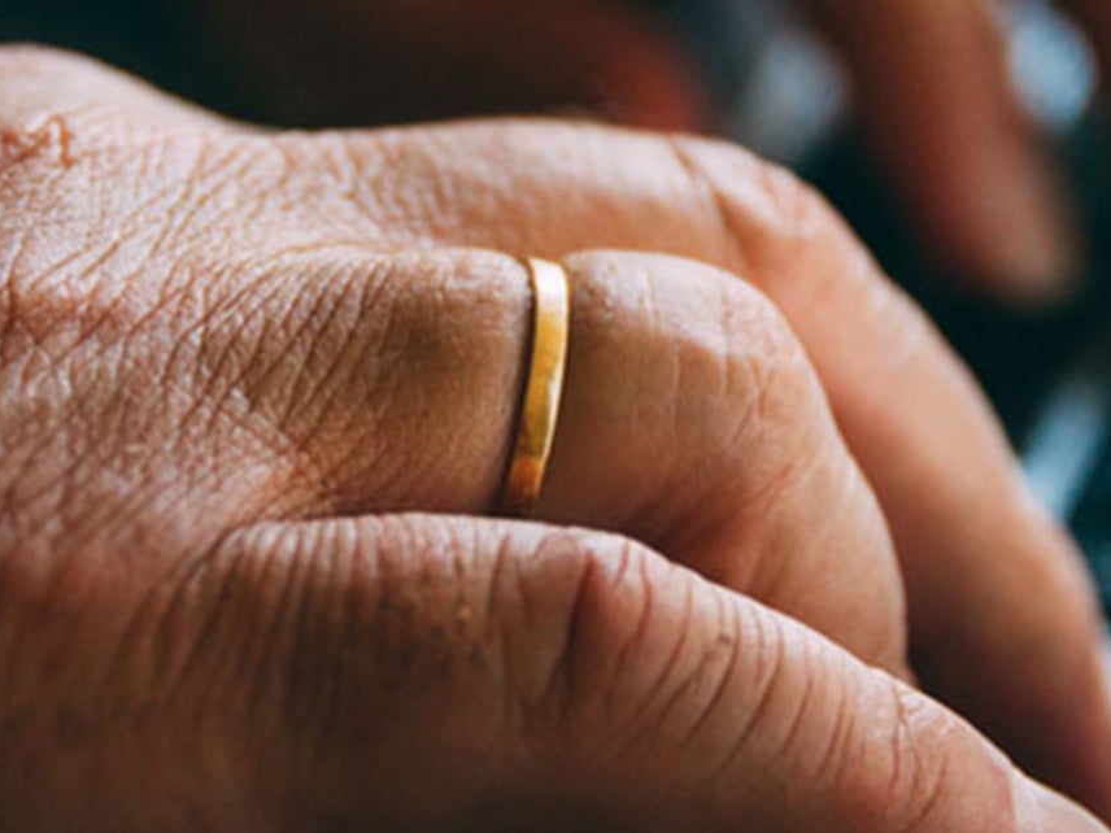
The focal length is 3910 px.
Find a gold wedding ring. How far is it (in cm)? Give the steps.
Position in the image: (539, 387)
Edges: (521, 514), (556, 262)
Size in the image = sqrt((556 - 521)^2 + (514 - 262)^2) = 254 px
Physical size: about 1.8 cm
Distance from the camera = focal length * physical size / size in the image = 3910 * 1.8 / 254 = 27.7 cm
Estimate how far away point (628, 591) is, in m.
0.27
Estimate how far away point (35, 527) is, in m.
0.27
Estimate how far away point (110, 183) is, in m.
0.30
